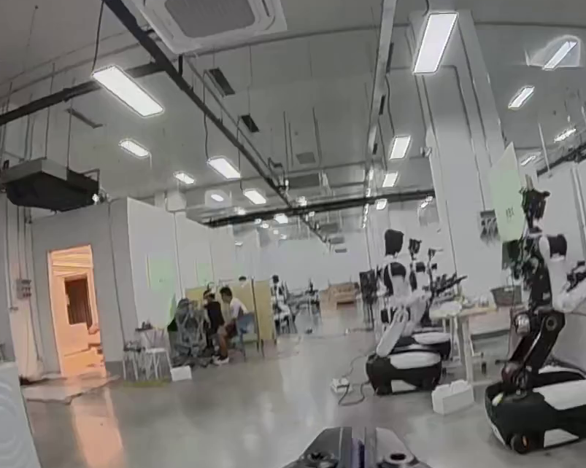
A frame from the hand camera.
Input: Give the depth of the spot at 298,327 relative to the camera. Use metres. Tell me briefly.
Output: The depth is 7.34m.
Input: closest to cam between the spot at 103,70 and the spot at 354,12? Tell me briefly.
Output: That's the spot at 103,70.
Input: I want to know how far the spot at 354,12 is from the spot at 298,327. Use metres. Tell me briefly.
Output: Best guess: 5.49m.
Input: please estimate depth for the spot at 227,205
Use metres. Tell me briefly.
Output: Around 8.35m.
